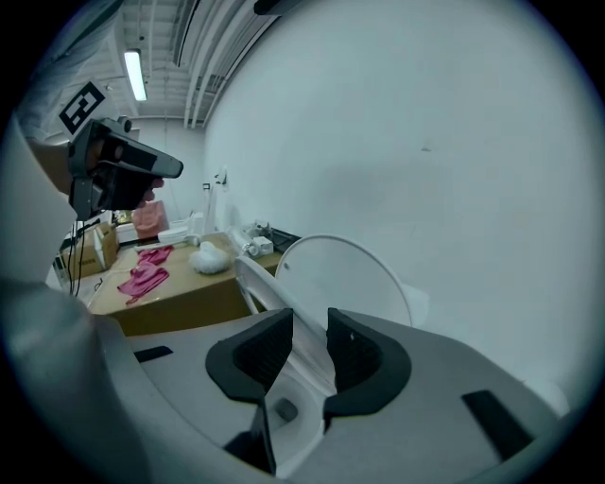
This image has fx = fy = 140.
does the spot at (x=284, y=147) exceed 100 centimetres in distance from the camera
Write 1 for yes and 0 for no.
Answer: 0
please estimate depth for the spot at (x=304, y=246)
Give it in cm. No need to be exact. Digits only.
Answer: 30
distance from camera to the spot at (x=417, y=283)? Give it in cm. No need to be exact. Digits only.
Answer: 32
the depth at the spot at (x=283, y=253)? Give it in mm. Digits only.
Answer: 610
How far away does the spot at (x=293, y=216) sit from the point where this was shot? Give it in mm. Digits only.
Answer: 649
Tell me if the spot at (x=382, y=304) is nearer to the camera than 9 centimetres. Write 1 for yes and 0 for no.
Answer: 0
